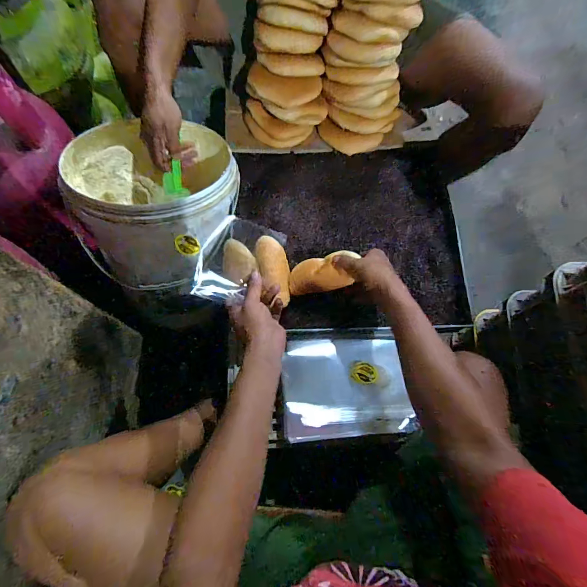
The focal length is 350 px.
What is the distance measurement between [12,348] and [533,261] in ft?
3.941

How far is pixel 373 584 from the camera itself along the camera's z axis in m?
0.370

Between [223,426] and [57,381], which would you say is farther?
[57,381]

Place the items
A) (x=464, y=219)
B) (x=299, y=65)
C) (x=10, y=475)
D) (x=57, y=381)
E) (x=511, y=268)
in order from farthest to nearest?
(x=464, y=219)
(x=511, y=268)
(x=299, y=65)
(x=57, y=381)
(x=10, y=475)

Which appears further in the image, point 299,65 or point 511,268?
point 511,268

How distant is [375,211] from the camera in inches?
28.76

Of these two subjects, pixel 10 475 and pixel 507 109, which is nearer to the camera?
pixel 10 475

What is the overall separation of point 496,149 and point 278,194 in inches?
17.12

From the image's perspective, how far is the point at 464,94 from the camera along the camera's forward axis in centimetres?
68.2

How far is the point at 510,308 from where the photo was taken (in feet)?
2.244

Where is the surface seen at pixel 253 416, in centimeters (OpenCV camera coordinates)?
(-4.9, 15.2, 43.2)

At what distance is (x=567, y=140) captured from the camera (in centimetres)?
114.4

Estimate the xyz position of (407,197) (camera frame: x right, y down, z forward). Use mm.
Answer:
(238, -201, 727)

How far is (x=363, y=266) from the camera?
22.08 inches

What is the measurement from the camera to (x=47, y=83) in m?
0.722

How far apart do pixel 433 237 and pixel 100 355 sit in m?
0.652

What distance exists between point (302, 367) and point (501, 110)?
0.591 metres

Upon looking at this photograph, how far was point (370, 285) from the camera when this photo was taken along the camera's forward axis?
1.836 ft

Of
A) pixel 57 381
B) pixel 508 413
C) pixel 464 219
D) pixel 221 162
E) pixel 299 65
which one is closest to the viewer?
pixel 57 381

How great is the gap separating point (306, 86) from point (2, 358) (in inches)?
26.65

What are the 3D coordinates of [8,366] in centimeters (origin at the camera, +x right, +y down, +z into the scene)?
(-31.6, 8.1, 38.7)

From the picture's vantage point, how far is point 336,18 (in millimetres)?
632

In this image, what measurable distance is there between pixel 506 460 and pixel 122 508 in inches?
17.84
